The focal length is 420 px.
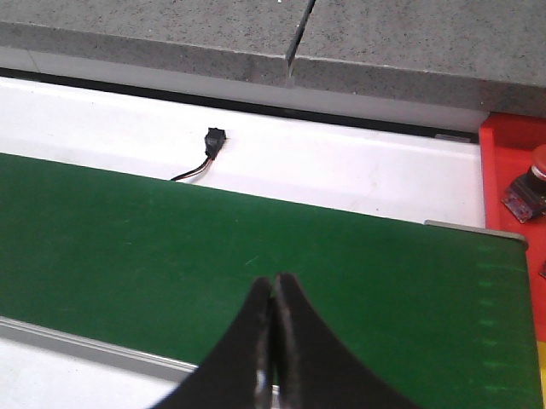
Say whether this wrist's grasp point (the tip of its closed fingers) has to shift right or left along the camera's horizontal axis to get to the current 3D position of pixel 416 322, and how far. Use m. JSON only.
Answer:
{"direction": "right", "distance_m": 0.099}

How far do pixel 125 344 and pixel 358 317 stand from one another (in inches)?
6.50

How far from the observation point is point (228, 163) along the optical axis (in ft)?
1.59

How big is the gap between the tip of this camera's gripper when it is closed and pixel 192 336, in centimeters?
20.2

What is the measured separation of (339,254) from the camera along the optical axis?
0.33 m

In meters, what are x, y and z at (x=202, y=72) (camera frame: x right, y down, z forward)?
(-0.079, -0.143, 0.493)

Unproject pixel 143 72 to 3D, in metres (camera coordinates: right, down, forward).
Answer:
(-0.161, -0.155, 0.537)

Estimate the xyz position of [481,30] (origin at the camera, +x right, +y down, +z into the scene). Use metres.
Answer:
(0.228, -0.178, 0.458)

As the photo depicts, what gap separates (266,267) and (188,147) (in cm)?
23.0

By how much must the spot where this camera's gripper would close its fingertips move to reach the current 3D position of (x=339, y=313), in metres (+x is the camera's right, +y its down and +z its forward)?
(0.046, 0.054, 0.185)

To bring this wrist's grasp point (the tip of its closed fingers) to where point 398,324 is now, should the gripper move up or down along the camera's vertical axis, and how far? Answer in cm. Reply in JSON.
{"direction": "down", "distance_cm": 5.9}

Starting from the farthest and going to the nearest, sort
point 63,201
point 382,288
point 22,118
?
1. point 22,118
2. point 63,201
3. point 382,288

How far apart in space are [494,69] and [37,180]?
44.9 cm

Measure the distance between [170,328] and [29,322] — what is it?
10.3 cm

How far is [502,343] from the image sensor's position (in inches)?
11.27

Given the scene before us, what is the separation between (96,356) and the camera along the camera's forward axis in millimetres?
331

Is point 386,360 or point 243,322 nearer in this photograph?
point 243,322

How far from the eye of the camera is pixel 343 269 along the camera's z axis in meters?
0.32

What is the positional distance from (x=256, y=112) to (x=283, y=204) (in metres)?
0.21

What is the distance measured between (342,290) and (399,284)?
4.3cm

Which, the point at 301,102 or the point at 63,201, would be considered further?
the point at 301,102

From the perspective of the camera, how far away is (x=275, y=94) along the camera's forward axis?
508 millimetres

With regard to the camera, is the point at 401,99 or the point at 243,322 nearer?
the point at 243,322

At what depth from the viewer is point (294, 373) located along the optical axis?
0.07 metres

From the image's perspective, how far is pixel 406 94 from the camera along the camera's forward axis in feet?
1.47

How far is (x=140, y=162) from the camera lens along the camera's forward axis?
19.34 inches

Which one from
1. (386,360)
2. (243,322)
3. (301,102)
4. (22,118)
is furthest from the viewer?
(22,118)
